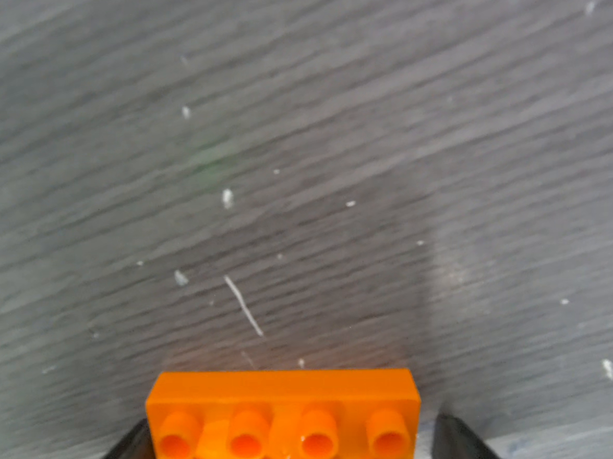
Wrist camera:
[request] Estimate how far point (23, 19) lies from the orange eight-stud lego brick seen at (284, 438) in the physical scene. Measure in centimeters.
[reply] They're about 9.4 centimeters apart.
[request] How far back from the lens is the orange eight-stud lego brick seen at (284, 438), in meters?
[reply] Depth: 0.081 meters.
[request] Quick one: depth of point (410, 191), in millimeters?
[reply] Depth: 71 millimeters.
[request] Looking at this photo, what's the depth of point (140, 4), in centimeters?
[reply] Looks like 6.2 centimeters.
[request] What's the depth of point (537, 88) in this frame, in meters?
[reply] Close to 0.064 meters.
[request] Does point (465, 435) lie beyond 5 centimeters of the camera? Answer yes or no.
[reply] Yes.
